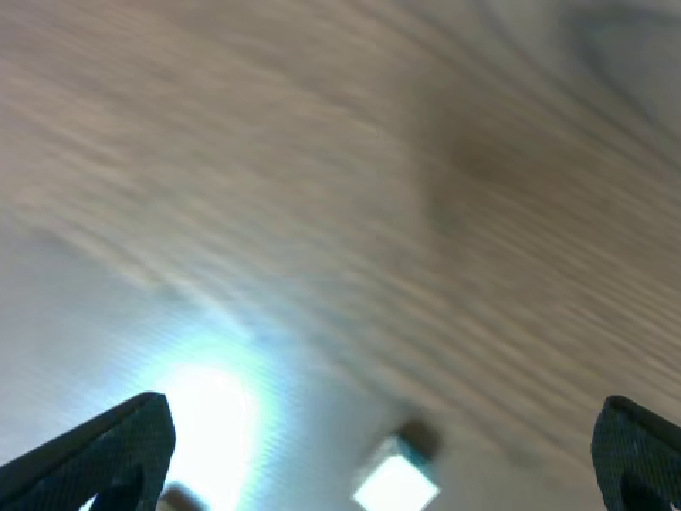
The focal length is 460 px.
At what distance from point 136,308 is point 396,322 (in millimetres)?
149

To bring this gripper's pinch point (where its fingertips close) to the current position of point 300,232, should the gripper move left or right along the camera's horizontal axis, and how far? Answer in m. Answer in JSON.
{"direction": "left", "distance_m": 0.030}

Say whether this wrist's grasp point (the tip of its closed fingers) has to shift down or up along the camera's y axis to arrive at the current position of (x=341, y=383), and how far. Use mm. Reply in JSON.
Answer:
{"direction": "down", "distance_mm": 40}

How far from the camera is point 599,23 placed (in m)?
0.259

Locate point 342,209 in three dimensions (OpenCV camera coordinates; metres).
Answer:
(0.002, -0.027, 0.268)

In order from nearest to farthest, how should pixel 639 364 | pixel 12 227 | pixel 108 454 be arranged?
pixel 108 454 → pixel 639 364 → pixel 12 227

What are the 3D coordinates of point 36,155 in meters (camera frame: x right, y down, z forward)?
(-0.174, -0.057, 0.278)

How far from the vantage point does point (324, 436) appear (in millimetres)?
268

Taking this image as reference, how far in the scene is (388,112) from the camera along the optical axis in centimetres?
26.6

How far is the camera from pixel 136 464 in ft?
0.282

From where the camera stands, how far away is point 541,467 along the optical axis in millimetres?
260

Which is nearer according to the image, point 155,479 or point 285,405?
point 155,479

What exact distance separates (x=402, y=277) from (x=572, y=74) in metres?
0.157

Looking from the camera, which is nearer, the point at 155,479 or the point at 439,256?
the point at 155,479

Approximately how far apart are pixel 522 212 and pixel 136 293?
22.8 cm

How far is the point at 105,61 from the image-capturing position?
276mm

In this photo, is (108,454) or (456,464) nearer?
(108,454)

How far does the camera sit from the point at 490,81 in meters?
0.263

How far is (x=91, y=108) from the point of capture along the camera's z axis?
0.277 m

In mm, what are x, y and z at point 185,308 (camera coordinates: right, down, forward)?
(-88, 31, 273)

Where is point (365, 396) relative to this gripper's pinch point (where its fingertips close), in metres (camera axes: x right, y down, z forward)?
(0.008, 0.048, 0.171)

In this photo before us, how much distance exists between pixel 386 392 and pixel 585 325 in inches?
4.85

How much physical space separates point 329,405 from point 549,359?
0.131 m

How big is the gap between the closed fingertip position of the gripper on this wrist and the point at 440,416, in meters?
0.186

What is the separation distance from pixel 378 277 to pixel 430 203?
5.3 centimetres

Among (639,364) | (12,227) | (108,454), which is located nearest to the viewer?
(108,454)

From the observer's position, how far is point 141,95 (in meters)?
0.275
